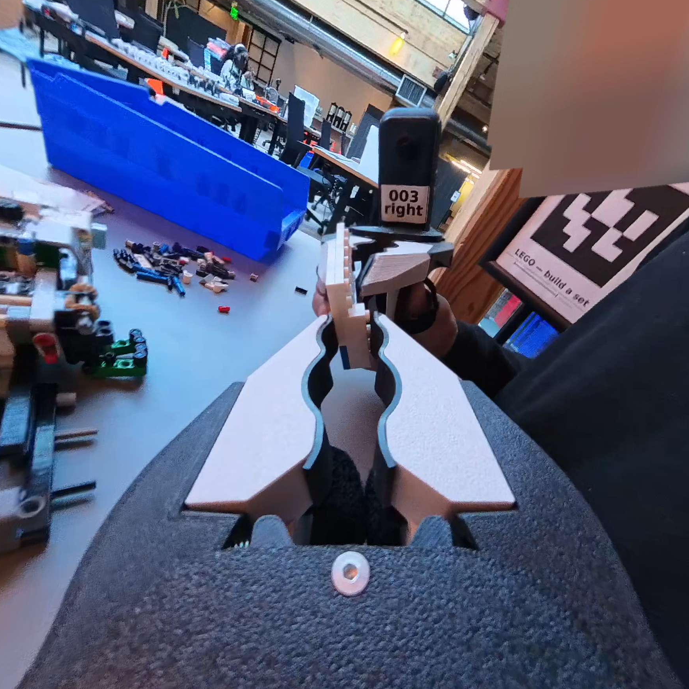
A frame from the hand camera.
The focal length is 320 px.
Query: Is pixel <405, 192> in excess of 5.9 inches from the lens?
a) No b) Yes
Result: b
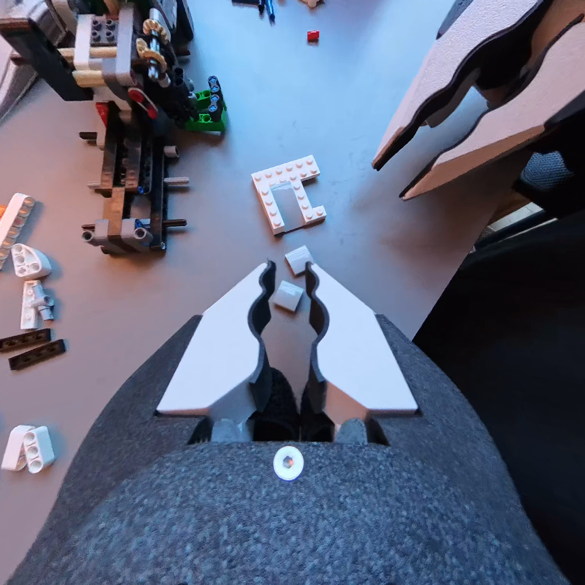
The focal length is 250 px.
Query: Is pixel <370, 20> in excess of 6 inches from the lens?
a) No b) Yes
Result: b
